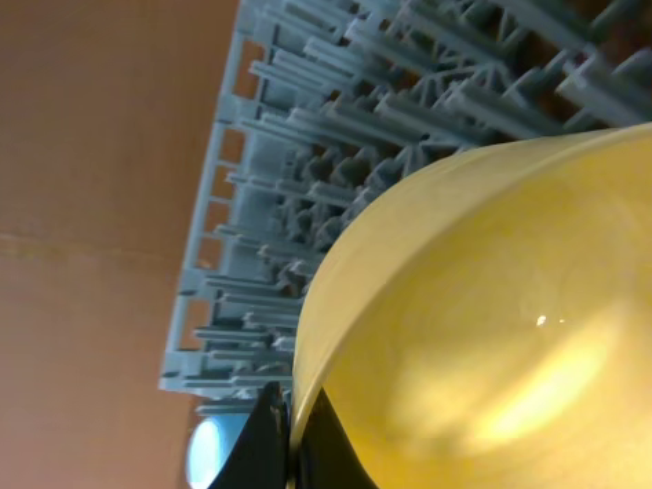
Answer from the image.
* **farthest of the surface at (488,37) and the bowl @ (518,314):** surface at (488,37)
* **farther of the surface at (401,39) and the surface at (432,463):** surface at (401,39)
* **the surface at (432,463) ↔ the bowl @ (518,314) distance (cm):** 5.5
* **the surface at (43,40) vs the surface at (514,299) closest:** surface at (514,299)
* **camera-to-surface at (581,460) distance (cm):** 14.2
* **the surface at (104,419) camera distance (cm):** 59.6
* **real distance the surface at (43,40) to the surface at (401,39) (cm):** 41.2
